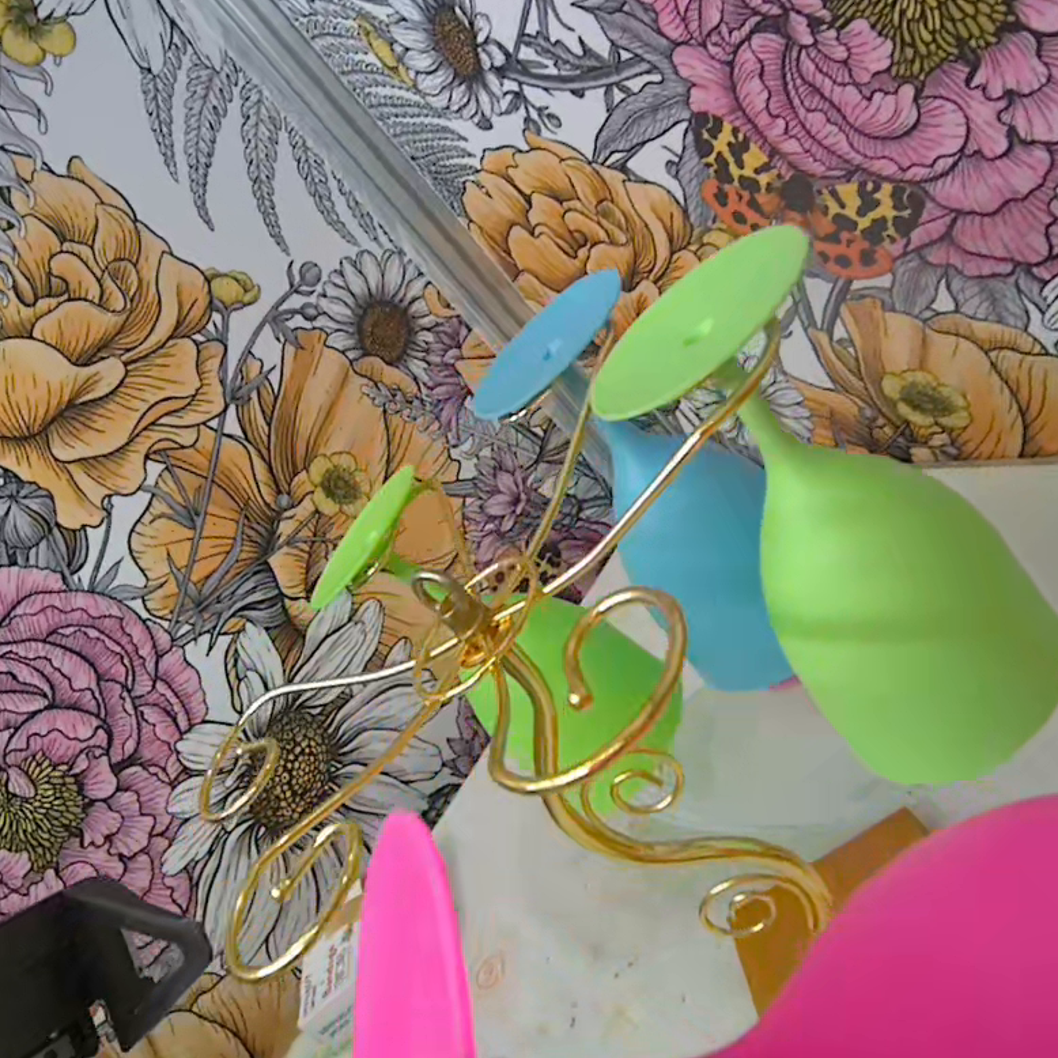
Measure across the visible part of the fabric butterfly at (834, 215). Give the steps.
True span ≈ 13.6 cm
Opposite edges: (705, 172), (905, 240)
Span in the image = √((905 − 705)² + (240 − 172)²) = 211 px
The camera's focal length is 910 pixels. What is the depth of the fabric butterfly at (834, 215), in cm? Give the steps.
Distance from the camera = focal length × true span / span in the image = 910 × 13.6 / 211 = 58.7 cm
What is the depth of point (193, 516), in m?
0.79
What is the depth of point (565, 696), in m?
0.42
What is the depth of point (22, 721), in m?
0.74
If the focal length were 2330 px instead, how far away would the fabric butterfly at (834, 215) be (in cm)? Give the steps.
Distance from the camera = focal length × true span / span in the image = 2330 × 13.6 / 211 = 150.2 cm
